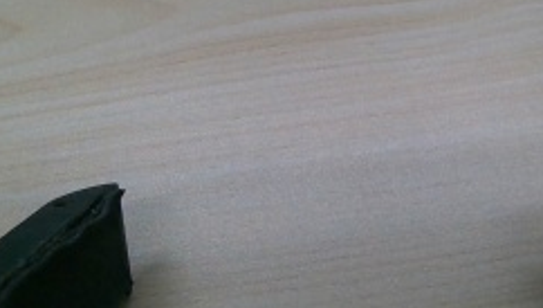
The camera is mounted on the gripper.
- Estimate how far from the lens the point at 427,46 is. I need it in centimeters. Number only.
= 13.1
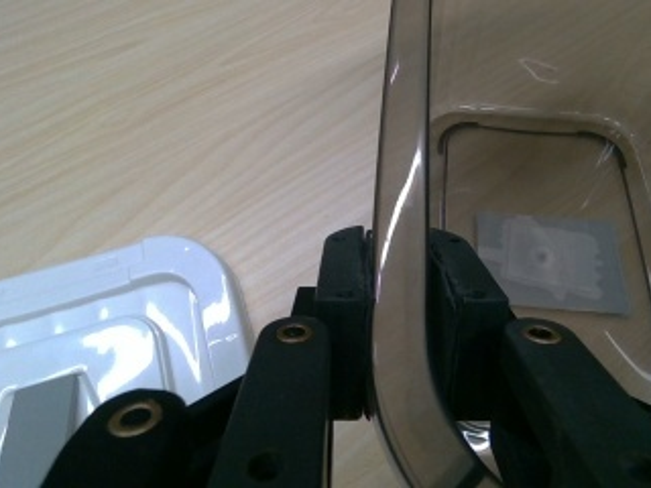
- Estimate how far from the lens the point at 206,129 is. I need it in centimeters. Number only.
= 27.2
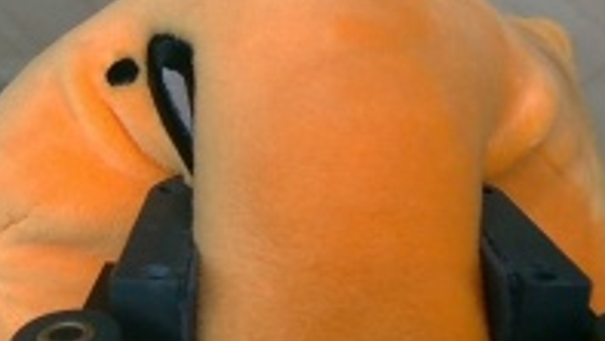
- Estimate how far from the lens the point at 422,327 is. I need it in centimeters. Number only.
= 7.7
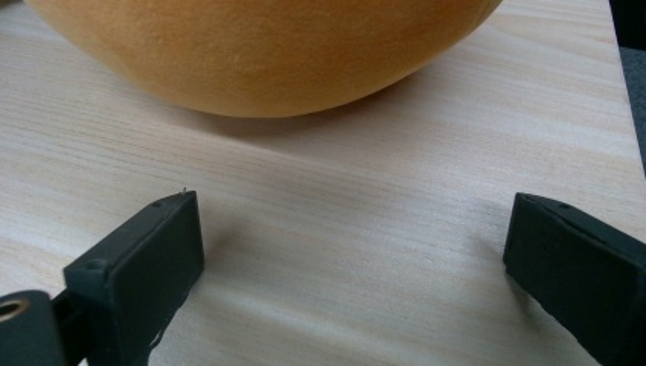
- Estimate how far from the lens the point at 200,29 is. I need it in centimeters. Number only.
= 6.8
